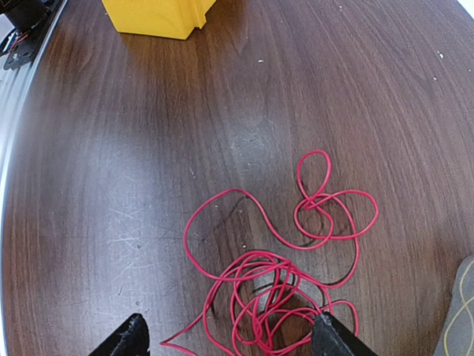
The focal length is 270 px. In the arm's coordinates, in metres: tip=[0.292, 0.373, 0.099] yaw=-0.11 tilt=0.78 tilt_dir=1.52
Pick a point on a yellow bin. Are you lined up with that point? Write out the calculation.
Yellow bin: at (172, 19)
Spot straight below the gripper: (238, 311)
Error right in the image ≈ -0.056 m
Error up in the image ≈ 0.258 m
Image right, in the arm's axes = (cos(yaw), sin(yaw)) = (cos(-0.11), sin(-0.11)) = (0.994, -0.110)
Image up, in the arm's axes = (-sin(yaw), cos(yaw)) = (0.110, 0.994)
Move = error right × image right + error up × image up = -0.056 × (0.994, -0.110) + 0.258 × (0.110, 0.994) = (-0.027, 0.263) m
Target = tip + move = (0.292, 0.373) + (-0.027, 0.263) = (0.265, 0.636) m
Length of the move = √((-0.027)² + 0.263²) = 0.264 m
Lined up (within 0.02 m)? 0.264 ≥ 0.02, so no
